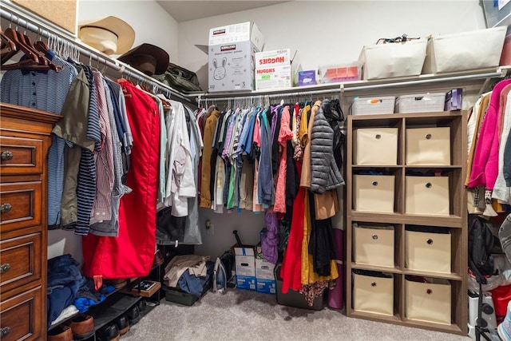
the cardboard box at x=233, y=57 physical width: 35 cm.
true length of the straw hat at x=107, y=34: 32 cm.
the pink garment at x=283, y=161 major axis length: 71 cm.
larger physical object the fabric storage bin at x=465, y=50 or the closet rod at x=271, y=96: The closet rod.
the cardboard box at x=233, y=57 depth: 219 cm.
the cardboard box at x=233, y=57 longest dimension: 53 cm.
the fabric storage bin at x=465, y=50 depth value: 183 cm.
